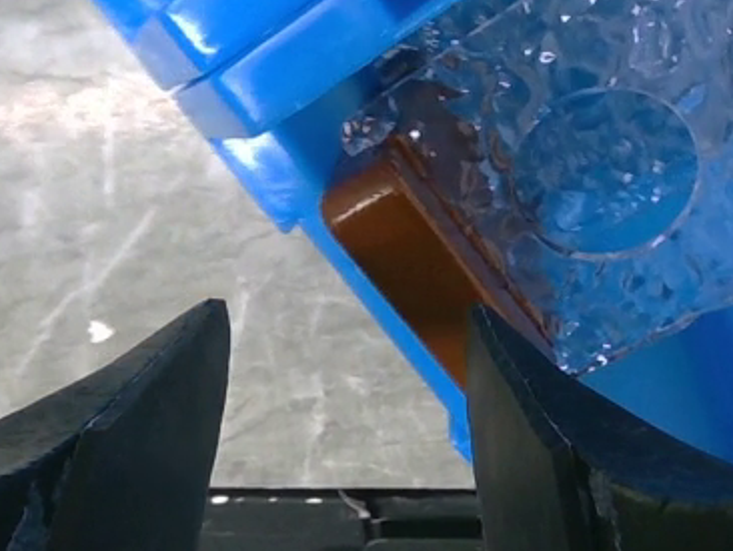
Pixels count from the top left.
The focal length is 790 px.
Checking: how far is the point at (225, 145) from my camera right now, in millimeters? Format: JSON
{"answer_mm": 171}
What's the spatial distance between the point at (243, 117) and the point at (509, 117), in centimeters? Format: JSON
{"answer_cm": 5.8}
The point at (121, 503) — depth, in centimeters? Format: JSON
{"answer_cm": 8.9}
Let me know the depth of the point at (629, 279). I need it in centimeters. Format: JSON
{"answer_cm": 16.1}
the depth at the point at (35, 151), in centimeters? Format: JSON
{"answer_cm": 24.5}
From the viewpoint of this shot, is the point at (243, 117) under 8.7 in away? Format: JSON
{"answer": true}
